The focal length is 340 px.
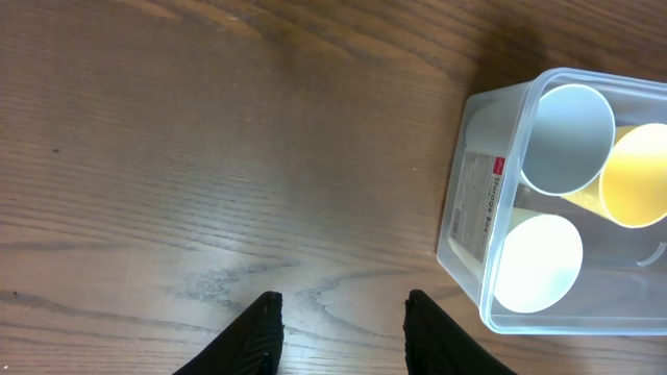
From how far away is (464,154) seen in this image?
0.291m

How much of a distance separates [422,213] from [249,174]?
0.529ft

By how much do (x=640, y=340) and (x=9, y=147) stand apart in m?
0.666

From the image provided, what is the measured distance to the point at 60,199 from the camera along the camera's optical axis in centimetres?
25.8

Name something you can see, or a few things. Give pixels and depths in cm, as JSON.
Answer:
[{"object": "table", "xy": [208, 156], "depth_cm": 27.2}]

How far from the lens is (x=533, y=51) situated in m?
0.305

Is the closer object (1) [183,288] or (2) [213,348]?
(2) [213,348]

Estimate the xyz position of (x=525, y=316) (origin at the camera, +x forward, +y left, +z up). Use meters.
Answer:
(0.251, -0.142, -0.096)

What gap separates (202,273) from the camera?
0.290 meters

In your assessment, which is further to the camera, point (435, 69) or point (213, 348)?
point (435, 69)

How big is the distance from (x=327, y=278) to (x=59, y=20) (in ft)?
0.933

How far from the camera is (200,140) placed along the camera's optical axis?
0.879 feet

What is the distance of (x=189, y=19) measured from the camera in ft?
0.815

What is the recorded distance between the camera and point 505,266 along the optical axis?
0.242 m

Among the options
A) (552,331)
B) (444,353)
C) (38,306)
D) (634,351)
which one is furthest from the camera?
(634,351)

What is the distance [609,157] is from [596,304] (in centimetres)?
23.7

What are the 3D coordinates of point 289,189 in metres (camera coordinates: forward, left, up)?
(0.290, 0.040, -0.001)

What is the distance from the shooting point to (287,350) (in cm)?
32.1
